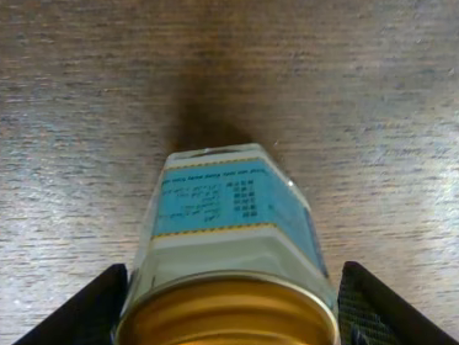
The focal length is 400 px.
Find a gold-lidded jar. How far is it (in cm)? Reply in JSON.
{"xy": [225, 316], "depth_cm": 6.0}
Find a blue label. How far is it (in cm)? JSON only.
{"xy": [233, 195], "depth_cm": 8.3}
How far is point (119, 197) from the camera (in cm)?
11.1
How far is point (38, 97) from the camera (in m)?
0.096
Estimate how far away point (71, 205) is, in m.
0.112
